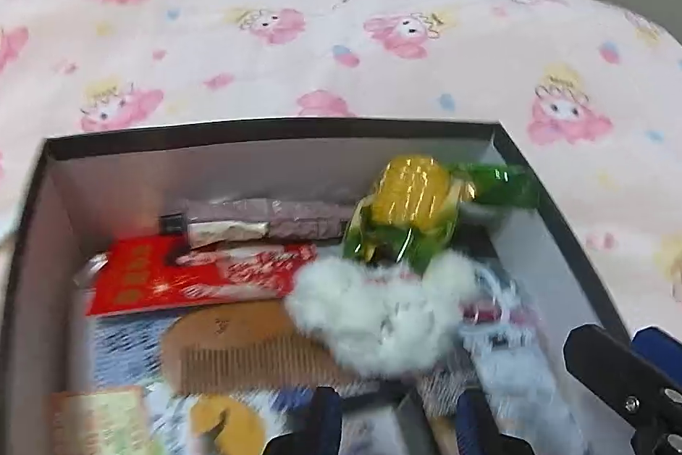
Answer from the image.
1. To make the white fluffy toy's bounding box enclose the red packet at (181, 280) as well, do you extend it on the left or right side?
left
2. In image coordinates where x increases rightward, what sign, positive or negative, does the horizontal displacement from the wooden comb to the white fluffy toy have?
positive
